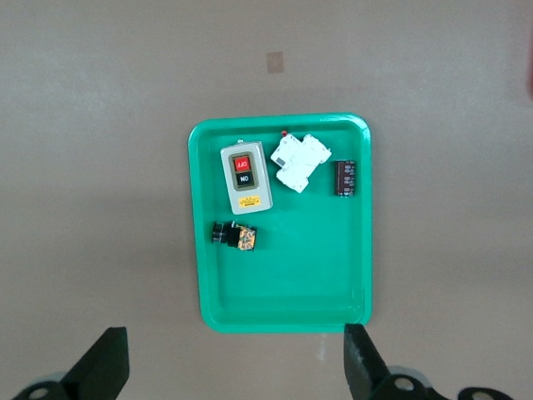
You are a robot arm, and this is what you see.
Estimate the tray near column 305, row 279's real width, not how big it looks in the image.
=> Just about 262 mm.
